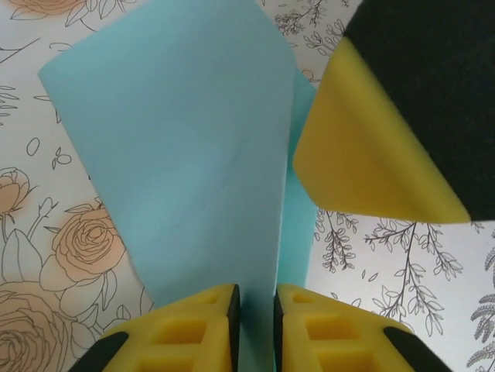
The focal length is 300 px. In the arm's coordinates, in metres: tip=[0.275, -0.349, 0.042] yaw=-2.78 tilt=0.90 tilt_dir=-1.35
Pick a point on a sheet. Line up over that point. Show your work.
Sheet: at (36, 147)
Going straight down, the gripper lands at: (248, 300)
Error right in the image ≈ -0.088 m
Error up in the image ≈ 0.060 m
Image right, in the arm's axes = (cos(yaw), sin(yaw)) = (cos(-2.78), sin(-2.78)) = (-0.935, -0.354)
Image up, in the arm's axes = (-sin(yaw), cos(yaw)) = (0.354, -0.935)
Move = error right × image right + error up × image up = -0.088 × (-0.935, -0.354) + 0.060 × (0.354, -0.935) = (0.104, -0.025) m
New position = tip + move = (0.275, -0.349) + (0.104, -0.025) = (0.379, -0.374) m
Distance to move = √(0.104² + (-0.025)²) = 0.107 m
Lined up before the move (within 0.02 m)? 0.107 ≥ 0.02, so no
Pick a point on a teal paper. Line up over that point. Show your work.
Teal paper: at (172, 101)
Going straight down, the gripper lands at: (248, 300)
Error right in the image ≈ -0.035 m
Error up in the image ≈ 0.089 m
Image right, in the arm's axes = (cos(yaw), sin(yaw)) = (cos(-2.78), sin(-2.78)) = (-0.935, -0.354)
Image up, in the arm's axes = (-sin(yaw), cos(yaw)) = (0.354, -0.935)
Move = error right × image right + error up × image up = -0.035 × (-0.935, -0.354) + 0.089 × (0.354, -0.935) = (0.064, -0.071) m
New position = tip + move = (0.275, -0.349) + (0.064, -0.071) = (0.339, -0.420) m
Distance to move = √(0.064² + (-0.071)²) = 0.096 m
Lined up before the move (within 0.02 m)? 0.096 ≥ 0.02, so no
